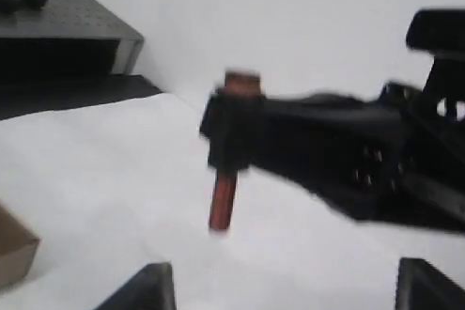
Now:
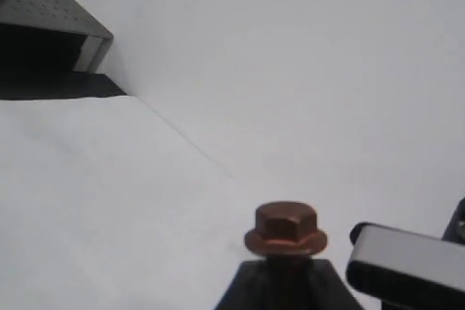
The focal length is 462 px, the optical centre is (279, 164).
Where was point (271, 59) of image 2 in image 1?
[298, 43]
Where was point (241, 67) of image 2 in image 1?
[269, 54]
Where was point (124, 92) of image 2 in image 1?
[160, 90]
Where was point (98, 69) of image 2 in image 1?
[133, 71]
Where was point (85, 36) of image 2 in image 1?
[118, 40]
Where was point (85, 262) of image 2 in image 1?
[150, 254]
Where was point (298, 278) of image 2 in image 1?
on the gripper
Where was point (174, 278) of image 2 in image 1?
[230, 262]
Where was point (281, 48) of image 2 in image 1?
[306, 31]
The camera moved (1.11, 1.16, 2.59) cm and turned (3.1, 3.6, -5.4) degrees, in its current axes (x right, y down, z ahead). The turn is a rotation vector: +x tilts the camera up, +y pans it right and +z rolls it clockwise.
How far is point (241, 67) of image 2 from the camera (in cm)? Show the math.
In image 1: (269, 54)
Lens distortion: small
With the camera's turn undone = (269, 54) rotated by (-3.1, -3.6, 5.4) degrees = (249, 78)
Parallax in y = 78 - 67 = 11 px
Pixels from centre = 78 - 164 = -86 px
Depth = (focal length * move down - pixels from centre * move ahead) / parallax = (462 * 1.16 - (-86) * 2.59) / 11 = (535.92 - (-222.74)) / 11 = 758.66 / 11 = 69.0 cm
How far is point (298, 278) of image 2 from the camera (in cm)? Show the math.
In image 1: it moves with the camera, so can't triangulate
Depth by eye ≈ 10.4 cm
